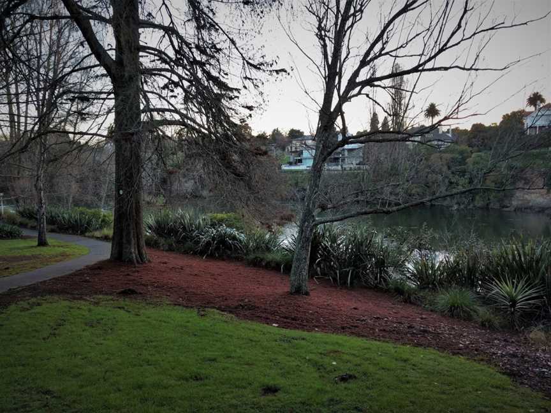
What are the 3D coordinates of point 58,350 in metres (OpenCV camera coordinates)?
(-2.44, 1.62, 4.49)

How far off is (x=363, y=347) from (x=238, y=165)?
5.28m

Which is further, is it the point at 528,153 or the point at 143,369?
the point at 528,153

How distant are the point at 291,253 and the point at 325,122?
4.83 meters

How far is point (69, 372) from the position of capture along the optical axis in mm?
3920

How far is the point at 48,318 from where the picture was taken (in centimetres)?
564

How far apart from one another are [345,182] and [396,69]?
3.89 m

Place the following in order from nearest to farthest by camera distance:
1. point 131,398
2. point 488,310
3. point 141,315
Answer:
point 131,398 < point 141,315 < point 488,310

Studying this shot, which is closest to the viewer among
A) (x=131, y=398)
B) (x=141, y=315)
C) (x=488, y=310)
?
(x=131, y=398)

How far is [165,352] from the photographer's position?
453 centimetres

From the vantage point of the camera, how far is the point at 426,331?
244 inches

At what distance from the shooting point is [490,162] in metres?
6.07

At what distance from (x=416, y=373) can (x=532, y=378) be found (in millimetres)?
1300

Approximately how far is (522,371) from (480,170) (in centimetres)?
329

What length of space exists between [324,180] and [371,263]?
2688mm

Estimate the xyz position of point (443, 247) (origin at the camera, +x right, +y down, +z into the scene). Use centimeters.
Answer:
(509, 125, 1208)

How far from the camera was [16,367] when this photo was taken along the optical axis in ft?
13.2

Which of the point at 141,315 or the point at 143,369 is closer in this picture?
the point at 143,369

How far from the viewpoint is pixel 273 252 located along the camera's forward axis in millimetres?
12250

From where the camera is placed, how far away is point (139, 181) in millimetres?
8578

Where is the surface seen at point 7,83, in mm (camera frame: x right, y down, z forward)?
(-4773, -2190, 7117)

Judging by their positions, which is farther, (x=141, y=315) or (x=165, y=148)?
(x=165, y=148)

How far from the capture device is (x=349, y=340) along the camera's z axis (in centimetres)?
527
